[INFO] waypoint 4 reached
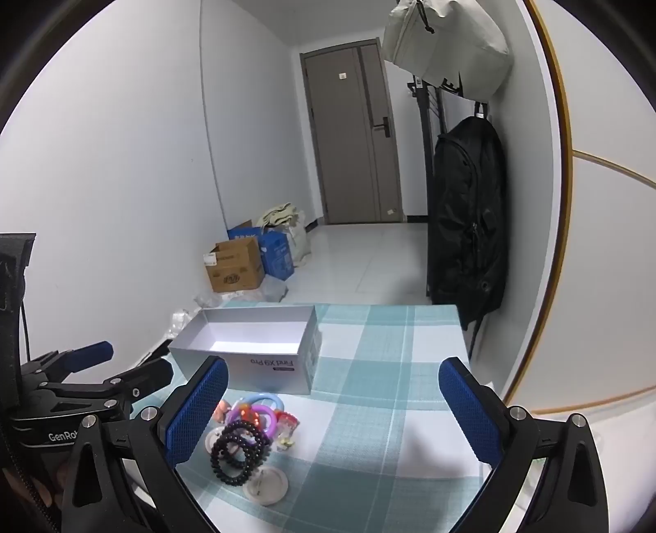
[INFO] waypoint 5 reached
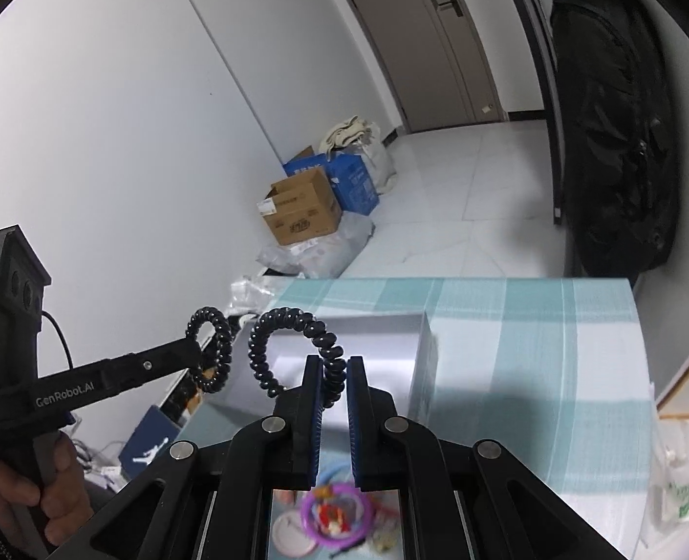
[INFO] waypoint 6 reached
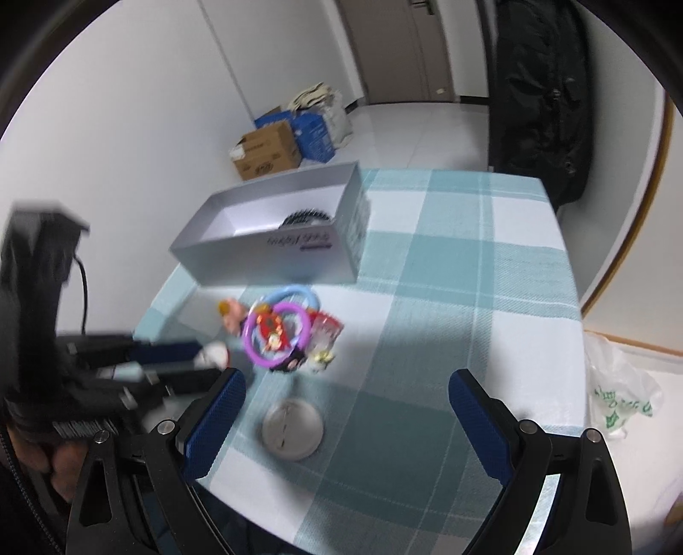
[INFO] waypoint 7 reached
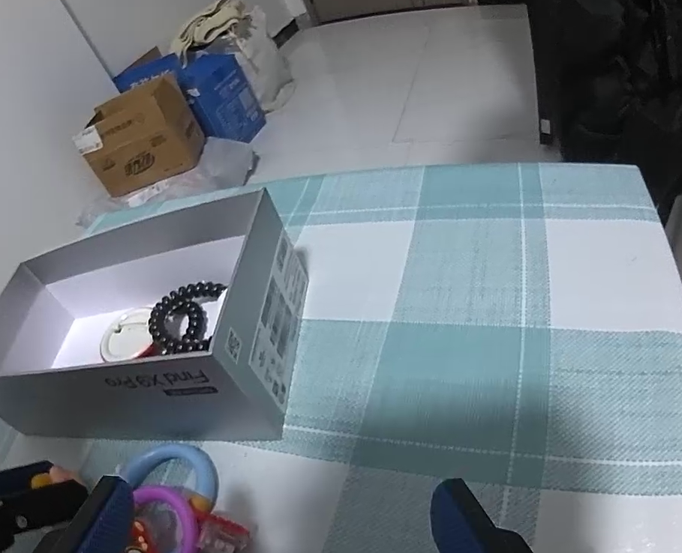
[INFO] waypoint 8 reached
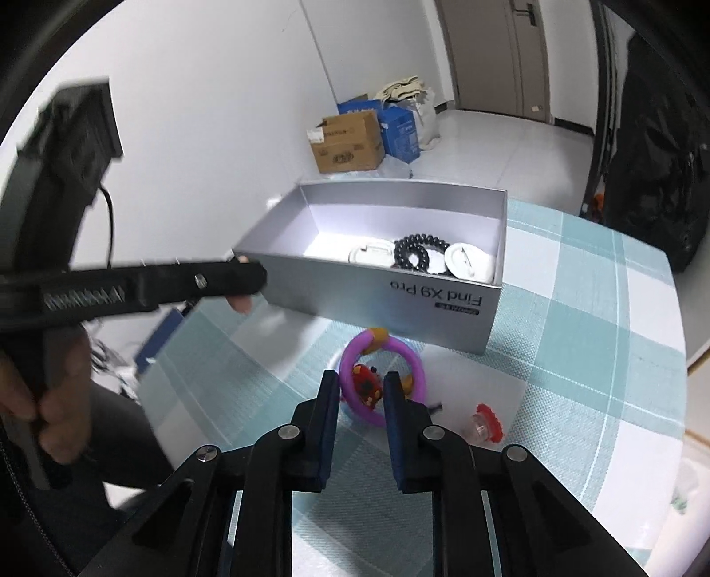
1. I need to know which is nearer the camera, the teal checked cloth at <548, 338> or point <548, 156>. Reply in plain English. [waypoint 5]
The teal checked cloth at <548, 338>, by the look of it.
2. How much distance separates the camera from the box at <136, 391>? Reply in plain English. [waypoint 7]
Approximately 16 centimeters.
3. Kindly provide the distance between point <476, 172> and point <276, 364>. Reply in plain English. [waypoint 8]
It comes to 127 centimeters.
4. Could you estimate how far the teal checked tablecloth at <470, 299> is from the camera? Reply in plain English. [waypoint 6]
It's 17 centimeters away.
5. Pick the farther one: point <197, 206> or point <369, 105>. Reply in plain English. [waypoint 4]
Point <369, 105> is more distant.
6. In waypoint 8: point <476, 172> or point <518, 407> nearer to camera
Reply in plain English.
Looks like point <518, 407>.
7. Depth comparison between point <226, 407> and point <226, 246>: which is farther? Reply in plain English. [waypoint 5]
Point <226, 246> is farther.
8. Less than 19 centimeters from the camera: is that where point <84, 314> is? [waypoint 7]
no
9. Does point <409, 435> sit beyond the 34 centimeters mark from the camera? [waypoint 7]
no
